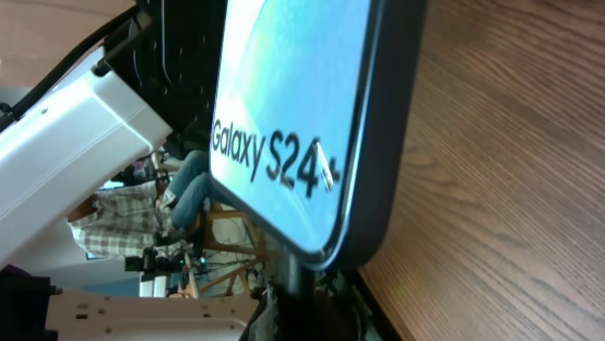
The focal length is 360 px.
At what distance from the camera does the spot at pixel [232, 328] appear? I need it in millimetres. The spot at pixel [232, 328] sits about 329 millimetres away.
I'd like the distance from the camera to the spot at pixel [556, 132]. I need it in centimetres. The camera is 26 centimetres from the spot at pixel [556, 132].
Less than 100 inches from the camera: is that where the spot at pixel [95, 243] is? Yes.
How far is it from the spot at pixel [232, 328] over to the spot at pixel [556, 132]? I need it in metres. Roughly 0.32 metres.
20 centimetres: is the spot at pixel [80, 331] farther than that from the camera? Yes.
